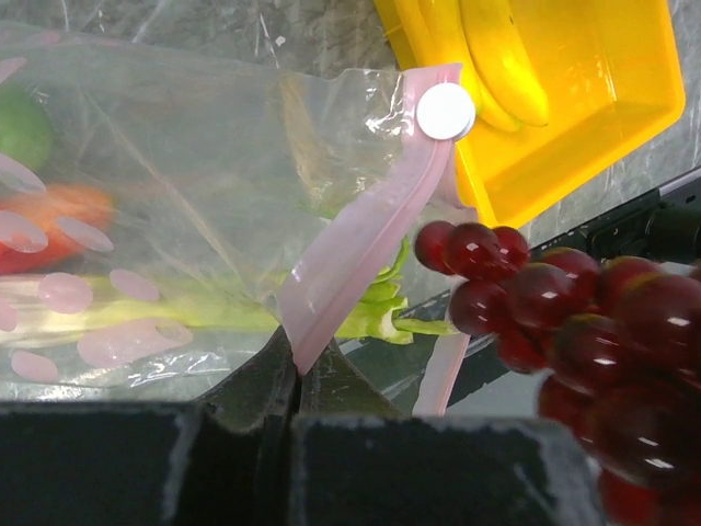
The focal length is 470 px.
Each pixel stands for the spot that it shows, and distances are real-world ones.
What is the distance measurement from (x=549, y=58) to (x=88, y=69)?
15.75 inches

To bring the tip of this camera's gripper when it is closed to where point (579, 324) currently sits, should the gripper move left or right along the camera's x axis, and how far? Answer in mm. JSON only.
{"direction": "right", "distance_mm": 68}

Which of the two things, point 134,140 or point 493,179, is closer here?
point 134,140

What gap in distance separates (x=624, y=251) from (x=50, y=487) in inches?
23.93

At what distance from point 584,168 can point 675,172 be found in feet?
0.717

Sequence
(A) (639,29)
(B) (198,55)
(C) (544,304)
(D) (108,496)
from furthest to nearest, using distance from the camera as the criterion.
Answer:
(A) (639,29) > (B) (198,55) > (C) (544,304) > (D) (108,496)

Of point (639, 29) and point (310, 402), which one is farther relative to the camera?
point (639, 29)

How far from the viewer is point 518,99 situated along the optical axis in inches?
15.40

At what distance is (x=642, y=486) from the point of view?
3.77 inches

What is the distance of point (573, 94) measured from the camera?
0.476 meters

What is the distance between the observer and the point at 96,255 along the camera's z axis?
12.25 inches

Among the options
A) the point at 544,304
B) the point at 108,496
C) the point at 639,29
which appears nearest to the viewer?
the point at 108,496

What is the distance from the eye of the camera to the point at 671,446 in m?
0.092

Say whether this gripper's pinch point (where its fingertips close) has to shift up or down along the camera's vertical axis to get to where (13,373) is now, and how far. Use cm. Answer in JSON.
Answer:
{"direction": "down", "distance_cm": 5.8}

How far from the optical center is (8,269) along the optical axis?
0.967 feet

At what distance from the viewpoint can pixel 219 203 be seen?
14.15 inches

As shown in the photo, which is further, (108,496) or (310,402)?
(310,402)

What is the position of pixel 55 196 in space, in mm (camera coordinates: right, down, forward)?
(-196, -44, 303)

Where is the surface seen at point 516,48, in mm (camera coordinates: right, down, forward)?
(126, -162, 364)

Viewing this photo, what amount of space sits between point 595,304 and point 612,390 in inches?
1.22

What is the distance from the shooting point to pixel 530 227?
19.37 inches

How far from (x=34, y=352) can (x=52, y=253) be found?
2.72 inches

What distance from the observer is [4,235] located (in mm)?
288

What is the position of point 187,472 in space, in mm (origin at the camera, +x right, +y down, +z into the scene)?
(-12, 15, 34)

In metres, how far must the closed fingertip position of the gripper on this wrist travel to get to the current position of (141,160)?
0.246

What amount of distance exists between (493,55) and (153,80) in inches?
9.98

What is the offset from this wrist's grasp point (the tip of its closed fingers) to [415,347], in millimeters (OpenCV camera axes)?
(75, 64, 311)
